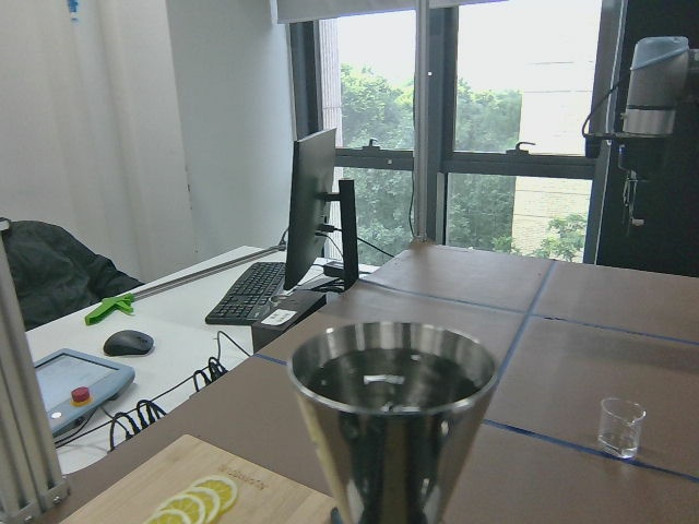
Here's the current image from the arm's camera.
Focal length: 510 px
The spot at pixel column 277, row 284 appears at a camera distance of 1.5 m.
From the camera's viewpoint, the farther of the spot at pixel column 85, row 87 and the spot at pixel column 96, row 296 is the spot at pixel column 85, row 87.
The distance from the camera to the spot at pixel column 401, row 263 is 1.4 m.
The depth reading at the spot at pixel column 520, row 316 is 1.0 m.
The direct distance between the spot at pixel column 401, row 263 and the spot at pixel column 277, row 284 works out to 0.4 m.
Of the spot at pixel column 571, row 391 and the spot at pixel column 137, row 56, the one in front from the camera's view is the spot at pixel column 571, row 391.
